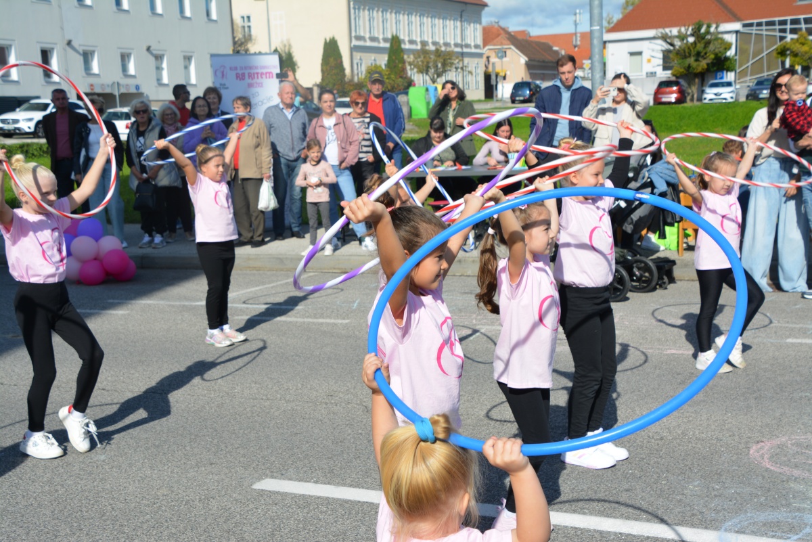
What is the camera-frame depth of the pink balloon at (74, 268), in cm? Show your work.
Edges: (74, 257), (70, 281)
Real span across the line of sight ≈ 33.2 cm
Span in pixels = √((74 − 70)² + (281 − 257)²) = 24 px
Focal length ≈ 810 px
Depth = focal length × real span ÷ span in pixels = 810 × 33.2 ÷ 24 = 1120.5 cm
